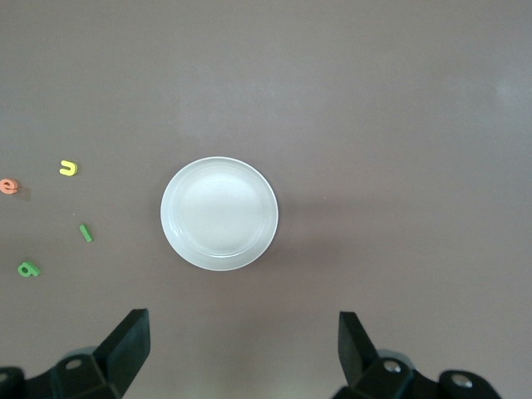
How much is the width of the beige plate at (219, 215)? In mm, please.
Approx. 198 mm.
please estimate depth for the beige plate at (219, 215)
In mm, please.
Approx. 565 mm.
